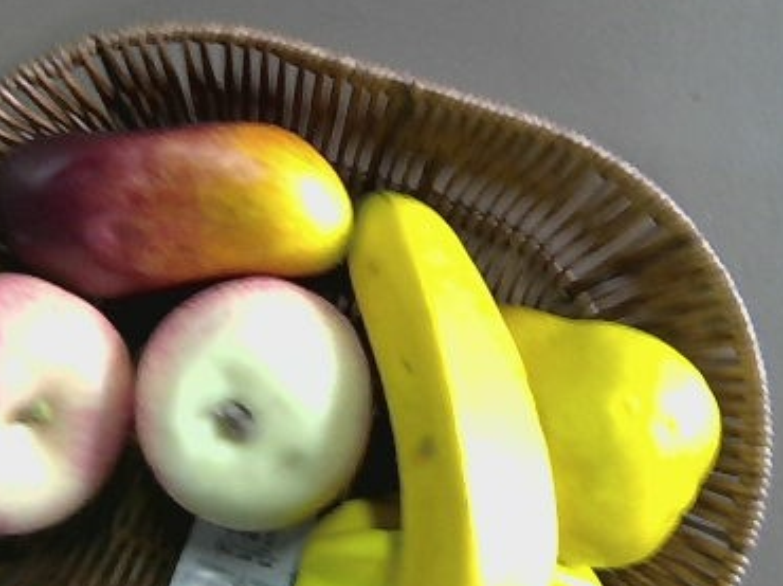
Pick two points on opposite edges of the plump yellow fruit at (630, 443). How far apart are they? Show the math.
True span ≈ 7.1 cm
Endpoints: (601, 320), (655, 550)
Span in the image = √((655 − 601)² + (550 − 320)²) = 236 px
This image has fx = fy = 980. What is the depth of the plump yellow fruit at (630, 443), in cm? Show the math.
Depth = focal length × true span ÷ span in the image = 980 × 7.1 ÷ 236 = 29.5 cm
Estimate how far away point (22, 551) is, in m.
0.355
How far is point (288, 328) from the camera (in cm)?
30.3
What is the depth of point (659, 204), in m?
0.318
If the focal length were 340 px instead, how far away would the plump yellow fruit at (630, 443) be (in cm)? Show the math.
Depth = focal length × true span ÷ span in the image = 340 × 7.1 ÷ 236 = 10.2 cm
